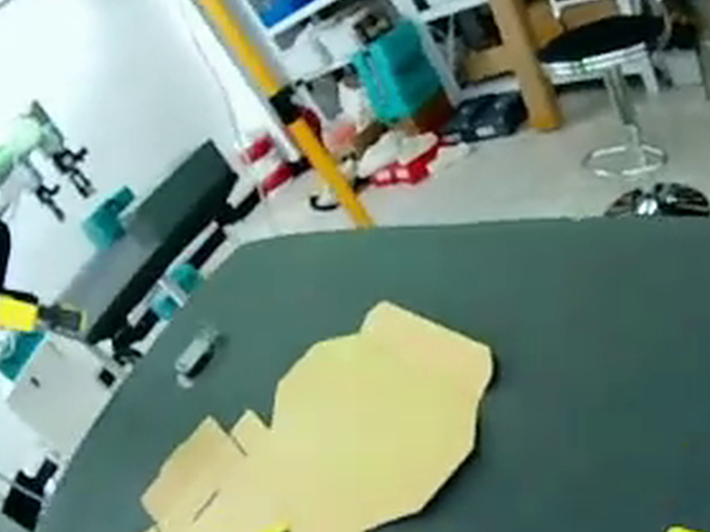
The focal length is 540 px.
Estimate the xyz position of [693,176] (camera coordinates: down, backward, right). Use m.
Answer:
(-0.354, -1.600, 1.173)

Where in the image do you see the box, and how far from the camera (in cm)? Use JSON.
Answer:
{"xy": [324, 428], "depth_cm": 48.5}

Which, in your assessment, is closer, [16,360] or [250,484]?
[250,484]

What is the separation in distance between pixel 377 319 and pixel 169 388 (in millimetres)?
386

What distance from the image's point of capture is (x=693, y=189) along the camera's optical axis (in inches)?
58.44

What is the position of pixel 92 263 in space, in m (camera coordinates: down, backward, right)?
(-0.045, -2.222, -1.202)

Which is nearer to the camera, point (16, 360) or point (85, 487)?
point (85, 487)

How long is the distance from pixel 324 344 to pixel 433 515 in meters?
0.274

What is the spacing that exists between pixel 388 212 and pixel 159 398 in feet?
6.439

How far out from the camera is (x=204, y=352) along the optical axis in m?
0.737

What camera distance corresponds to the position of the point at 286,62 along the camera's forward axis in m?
3.596

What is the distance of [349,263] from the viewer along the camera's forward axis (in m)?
0.710

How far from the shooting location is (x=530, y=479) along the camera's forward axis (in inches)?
12.66

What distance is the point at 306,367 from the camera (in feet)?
1.899

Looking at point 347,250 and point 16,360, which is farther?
point 16,360

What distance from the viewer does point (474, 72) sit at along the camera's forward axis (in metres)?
2.891

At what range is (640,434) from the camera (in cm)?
29.7

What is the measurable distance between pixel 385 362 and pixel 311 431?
0.320 ft
